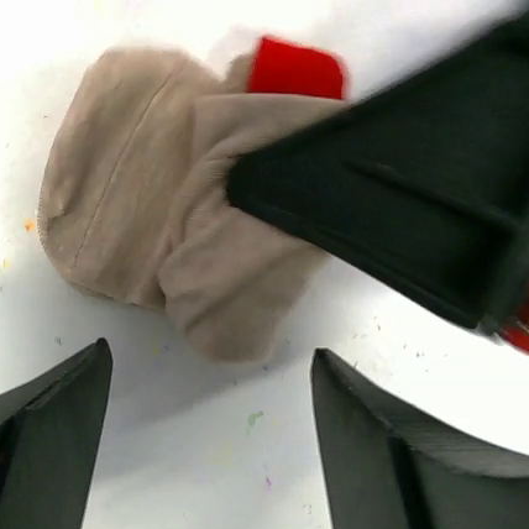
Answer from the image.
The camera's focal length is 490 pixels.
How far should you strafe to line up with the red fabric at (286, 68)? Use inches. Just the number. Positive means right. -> 0.8
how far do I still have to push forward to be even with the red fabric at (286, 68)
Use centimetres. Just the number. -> 5.2
